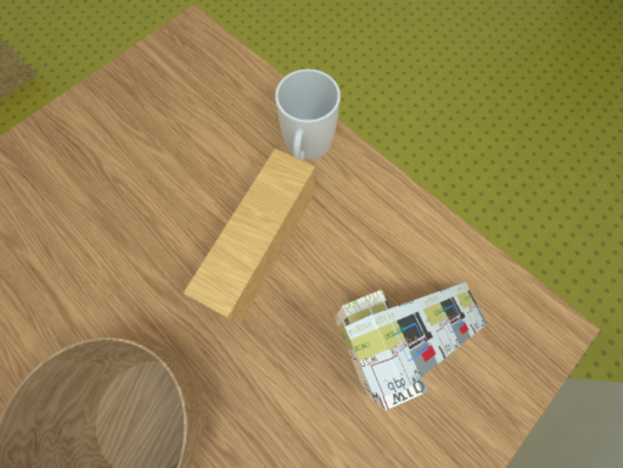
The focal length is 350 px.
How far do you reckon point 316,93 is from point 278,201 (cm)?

19cm.

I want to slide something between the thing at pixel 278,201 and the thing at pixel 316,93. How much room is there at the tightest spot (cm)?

1cm.

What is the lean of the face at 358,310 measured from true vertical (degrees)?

90°.

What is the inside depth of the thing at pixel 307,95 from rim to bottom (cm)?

9cm.

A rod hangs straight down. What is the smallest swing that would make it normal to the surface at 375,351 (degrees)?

42°.

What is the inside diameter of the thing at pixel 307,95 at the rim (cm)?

8cm.

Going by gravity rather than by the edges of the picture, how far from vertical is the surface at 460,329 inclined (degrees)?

42°.

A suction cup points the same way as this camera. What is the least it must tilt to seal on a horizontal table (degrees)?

19°.

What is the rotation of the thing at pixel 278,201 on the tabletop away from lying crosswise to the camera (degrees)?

63°.

